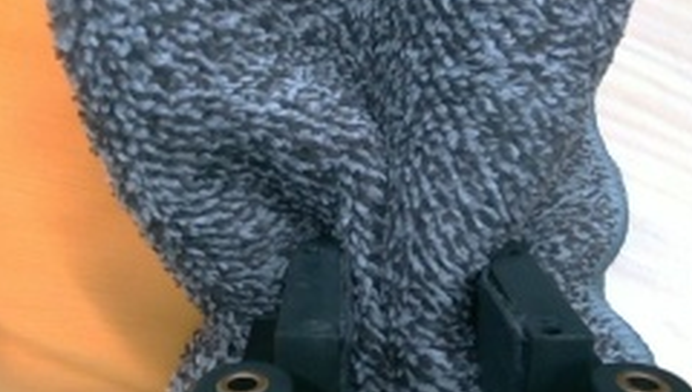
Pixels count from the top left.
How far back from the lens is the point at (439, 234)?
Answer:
8.6 centimeters.
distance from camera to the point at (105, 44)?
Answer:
8.5 centimeters.
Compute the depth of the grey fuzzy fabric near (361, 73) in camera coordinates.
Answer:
9.4 centimeters.
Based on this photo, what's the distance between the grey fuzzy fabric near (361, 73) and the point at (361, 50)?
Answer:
0.3 centimeters.
